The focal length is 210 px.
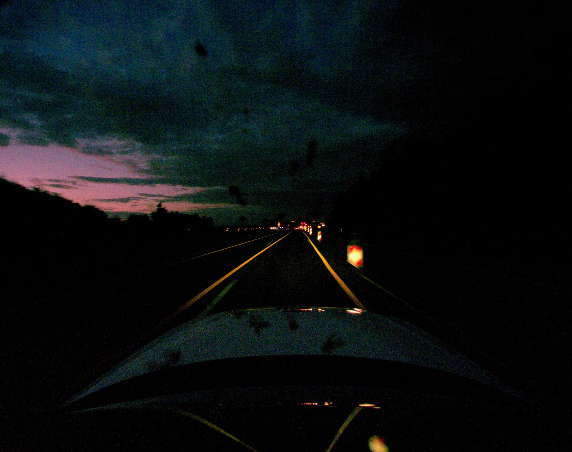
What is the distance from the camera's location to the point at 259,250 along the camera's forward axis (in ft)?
44.6

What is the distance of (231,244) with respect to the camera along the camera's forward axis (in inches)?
740

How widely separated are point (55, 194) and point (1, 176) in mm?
7638

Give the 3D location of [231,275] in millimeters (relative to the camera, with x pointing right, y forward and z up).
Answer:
(-1829, 6719, -1562)

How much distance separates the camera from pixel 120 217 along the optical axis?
4163 cm

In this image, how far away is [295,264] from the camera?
841 centimetres

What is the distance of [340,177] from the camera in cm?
751

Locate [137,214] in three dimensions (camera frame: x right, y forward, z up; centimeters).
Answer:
(-3310, 4656, 217)

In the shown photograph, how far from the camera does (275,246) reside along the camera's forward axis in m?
16.1

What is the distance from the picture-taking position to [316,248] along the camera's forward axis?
14294mm

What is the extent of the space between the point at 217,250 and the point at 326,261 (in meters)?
8.01

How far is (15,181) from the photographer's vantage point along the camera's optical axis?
4078 centimetres

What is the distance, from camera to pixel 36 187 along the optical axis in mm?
45134

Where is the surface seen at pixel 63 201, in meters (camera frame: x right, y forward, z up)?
(-51.69, 48.89, 5.33)
